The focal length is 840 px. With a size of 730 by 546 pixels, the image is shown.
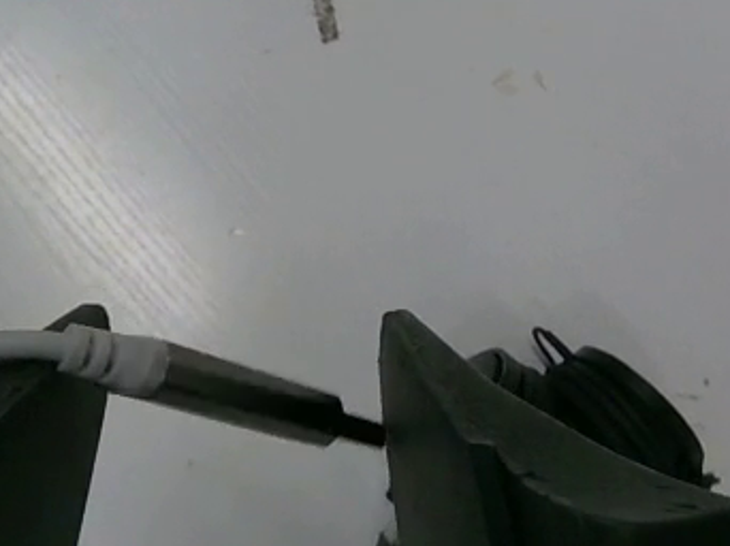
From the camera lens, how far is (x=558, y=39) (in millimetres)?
440

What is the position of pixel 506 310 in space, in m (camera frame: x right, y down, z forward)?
(0.067, 0.017, 0.414)

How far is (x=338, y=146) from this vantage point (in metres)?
0.412

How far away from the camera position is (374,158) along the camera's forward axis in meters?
0.414

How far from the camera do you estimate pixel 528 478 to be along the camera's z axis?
7.7 centimetres

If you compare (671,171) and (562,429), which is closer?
(562,429)

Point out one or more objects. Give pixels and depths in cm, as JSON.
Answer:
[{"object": "small grey fleck", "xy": [325, 15], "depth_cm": 42.1}]

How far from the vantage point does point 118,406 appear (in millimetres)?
376

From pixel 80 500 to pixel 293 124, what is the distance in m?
0.303

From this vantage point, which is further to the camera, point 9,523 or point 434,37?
point 434,37

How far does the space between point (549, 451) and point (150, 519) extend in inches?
12.59

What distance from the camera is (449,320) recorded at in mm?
408

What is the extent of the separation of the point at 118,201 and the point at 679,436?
0.865ft

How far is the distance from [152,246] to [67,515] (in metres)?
0.280

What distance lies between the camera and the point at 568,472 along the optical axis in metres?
0.080

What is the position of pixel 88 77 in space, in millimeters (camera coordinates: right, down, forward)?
(-136, -96, 396)

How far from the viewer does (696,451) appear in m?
0.354

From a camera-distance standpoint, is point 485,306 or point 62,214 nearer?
point 62,214
